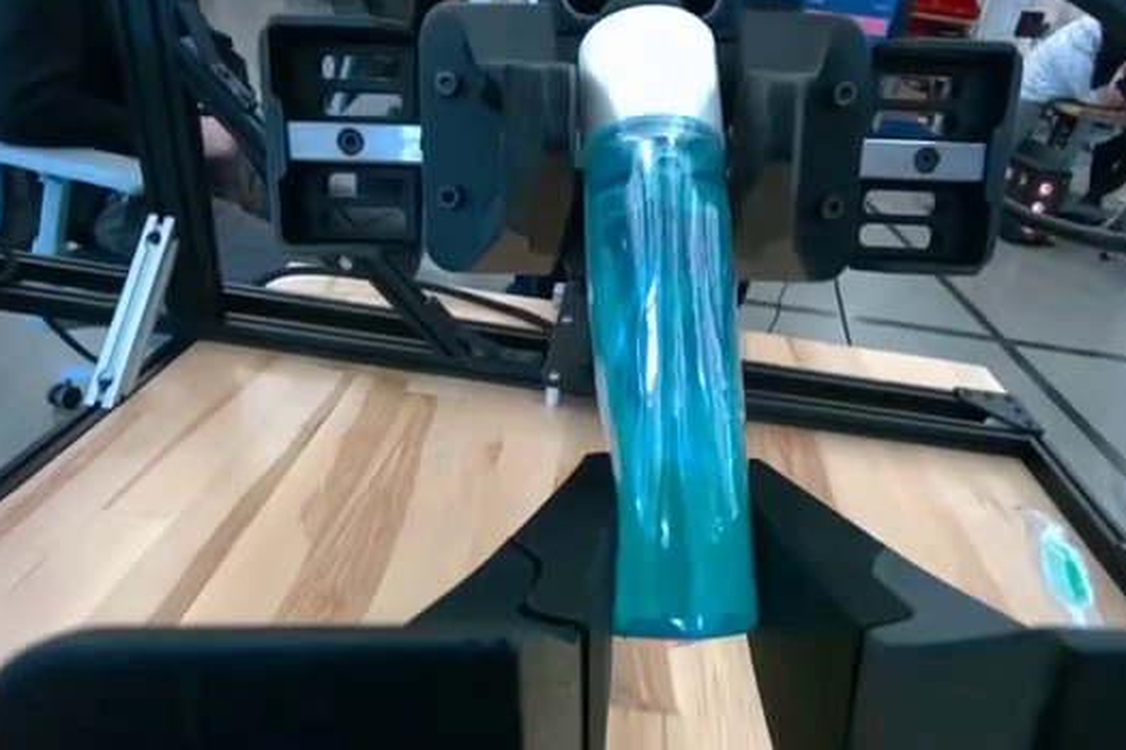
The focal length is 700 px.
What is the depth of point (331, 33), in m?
0.165
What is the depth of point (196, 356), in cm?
56.5
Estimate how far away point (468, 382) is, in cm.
59.3
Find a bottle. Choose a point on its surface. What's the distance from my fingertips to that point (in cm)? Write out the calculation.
Where the fingertips would meet: pixel (677, 484), depth: about 10.9 cm
Bottle: pixel (659, 236), depth: about 9.7 cm
Forward = object depth - fingertip depth = 9.7 - 10.9 = -1.2 cm
Right of the fingertips: about -0.4 cm
Down from the fingertips: about -3.7 cm
Total distance = sqrt(forward^2 + right^2 + down^2) = sqrt((-1.2)^2 + (-0.4)^2 + (-3.7)^2) = 3.9 cm
